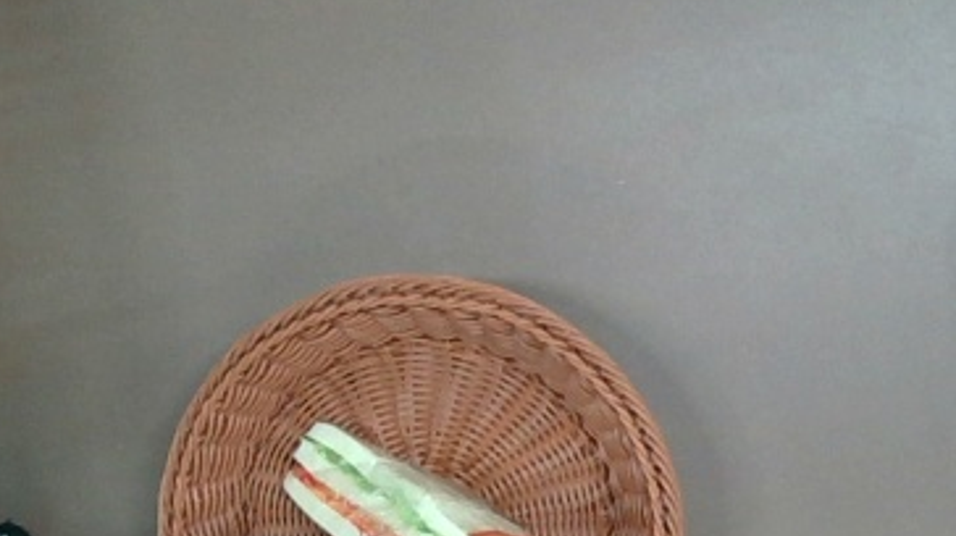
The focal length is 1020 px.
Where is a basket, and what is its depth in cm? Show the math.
Pixel: (460, 377)
Endpoints: (161, 532), (681, 532)
Apparent size = 681 - 161 = 520 px
Real size ≈ 29.0 cm
Distance from the camera = focal length × real size / apparent size = 1020 × 29.0 / 520 = 56.9 cm
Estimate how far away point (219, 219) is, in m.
0.600
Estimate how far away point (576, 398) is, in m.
0.587
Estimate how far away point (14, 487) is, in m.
0.619
